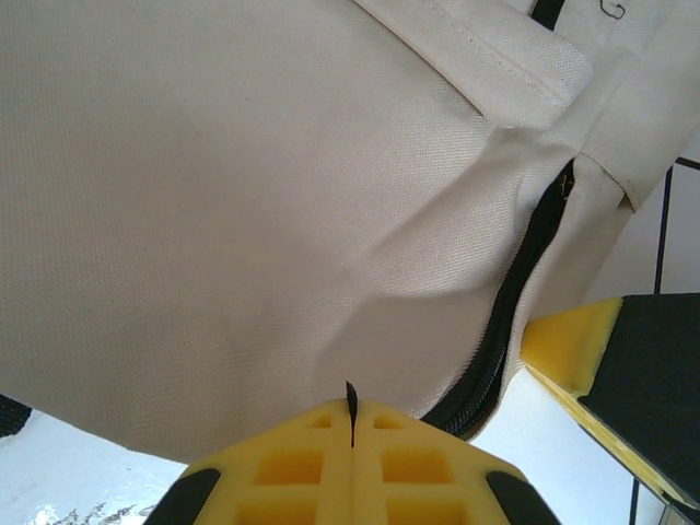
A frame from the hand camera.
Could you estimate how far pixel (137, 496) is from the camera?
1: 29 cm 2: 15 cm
2
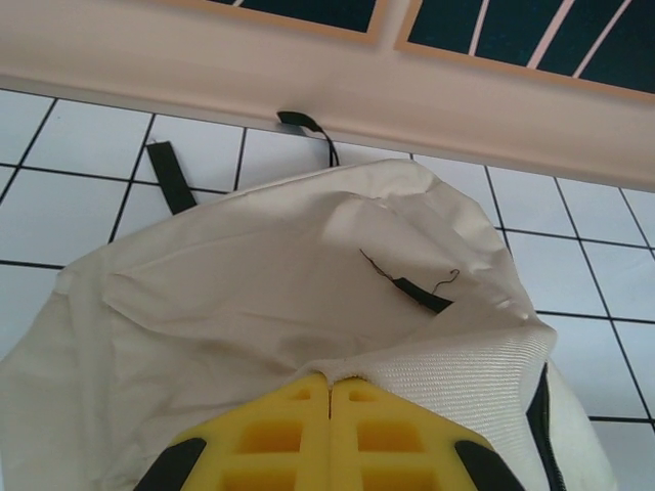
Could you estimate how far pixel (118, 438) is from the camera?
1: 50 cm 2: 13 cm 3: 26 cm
3
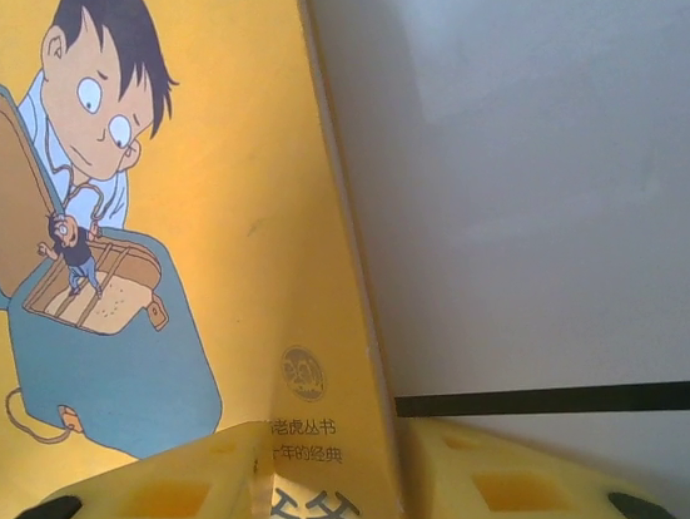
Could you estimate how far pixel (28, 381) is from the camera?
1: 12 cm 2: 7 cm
1
